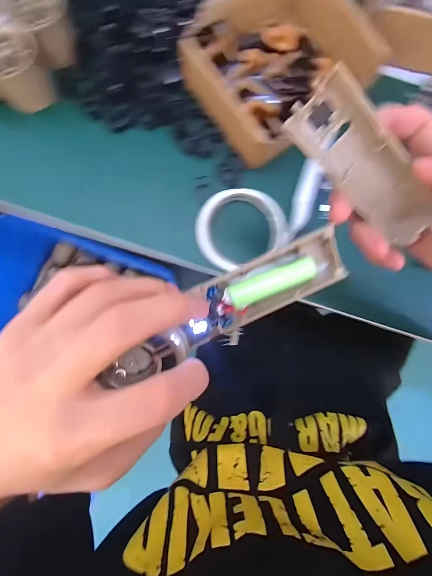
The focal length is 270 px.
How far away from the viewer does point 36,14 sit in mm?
250

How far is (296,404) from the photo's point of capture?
0.402 metres

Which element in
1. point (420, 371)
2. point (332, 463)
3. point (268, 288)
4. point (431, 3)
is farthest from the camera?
point (420, 371)

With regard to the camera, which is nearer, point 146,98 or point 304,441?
point 146,98

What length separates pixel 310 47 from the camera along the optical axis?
298 millimetres

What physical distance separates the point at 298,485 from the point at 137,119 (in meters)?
0.415

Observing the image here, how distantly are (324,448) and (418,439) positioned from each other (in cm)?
25.0

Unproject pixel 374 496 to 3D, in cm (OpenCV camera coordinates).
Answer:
(12.0, 15.8, 21.7)

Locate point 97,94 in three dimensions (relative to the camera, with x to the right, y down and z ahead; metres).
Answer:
(-0.134, -0.220, 0.289)

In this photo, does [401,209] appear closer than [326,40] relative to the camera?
Yes

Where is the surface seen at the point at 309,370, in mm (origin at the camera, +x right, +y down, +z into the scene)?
(152, 133, 451)

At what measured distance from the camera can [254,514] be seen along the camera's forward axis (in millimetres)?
218

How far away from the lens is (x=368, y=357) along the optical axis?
455 millimetres

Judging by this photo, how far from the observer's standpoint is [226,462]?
0.295 m

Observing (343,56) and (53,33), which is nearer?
(53,33)

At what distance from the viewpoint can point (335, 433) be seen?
13.95 inches

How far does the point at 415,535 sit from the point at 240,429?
0.704 ft

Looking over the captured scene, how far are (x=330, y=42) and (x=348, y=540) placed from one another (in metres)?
0.473

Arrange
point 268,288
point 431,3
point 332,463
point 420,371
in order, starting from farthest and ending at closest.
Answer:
point 420,371, point 431,3, point 332,463, point 268,288

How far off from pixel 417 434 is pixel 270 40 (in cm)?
62.7

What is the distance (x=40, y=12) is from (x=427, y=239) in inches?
16.11

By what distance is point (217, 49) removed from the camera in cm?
27.0

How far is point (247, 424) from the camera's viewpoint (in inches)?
14.90
